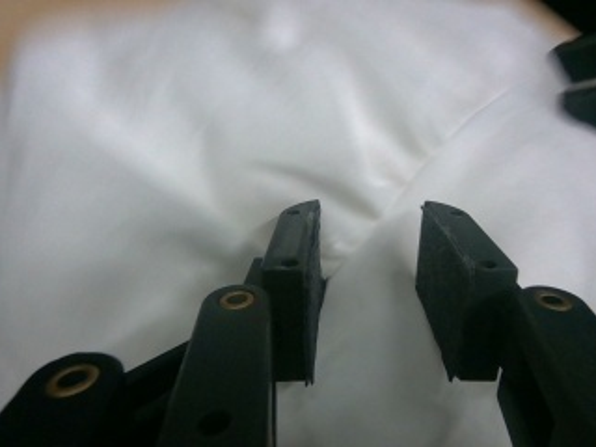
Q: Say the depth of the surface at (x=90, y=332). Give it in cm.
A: 13.3 centimeters
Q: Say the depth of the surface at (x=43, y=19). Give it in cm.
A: 23.5 centimeters
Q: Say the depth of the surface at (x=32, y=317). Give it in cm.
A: 14.2 centimeters
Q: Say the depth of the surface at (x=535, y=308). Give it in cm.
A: 6.5 centimeters
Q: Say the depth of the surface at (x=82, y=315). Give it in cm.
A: 14.1 centimeters
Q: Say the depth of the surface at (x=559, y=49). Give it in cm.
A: 22.2 centimeters
